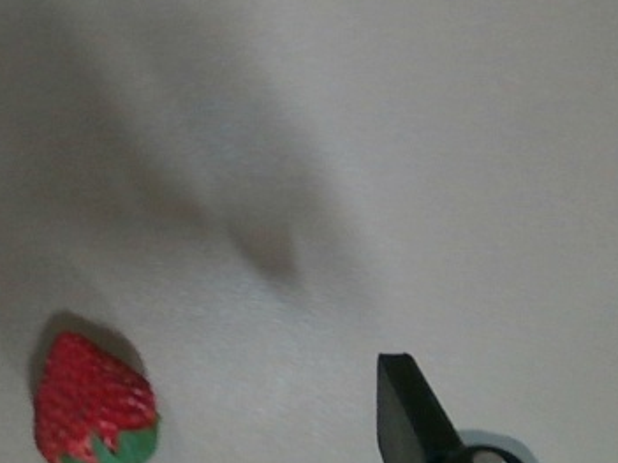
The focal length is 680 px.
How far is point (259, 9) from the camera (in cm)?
17.9
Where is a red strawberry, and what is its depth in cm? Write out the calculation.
Pixel: (97, 412)
Edge pixels: (38, 387), (146, 456)
Size in pixels = √((146 − 38)² + (456 − 387)²) = 128 px
Real size ≈ 3.2 cm
Distance = focal length × real size / size in pixels = 680 × 3.2 / 128 = 17.0 cm
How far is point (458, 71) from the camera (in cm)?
18.9
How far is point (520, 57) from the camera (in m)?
0.191
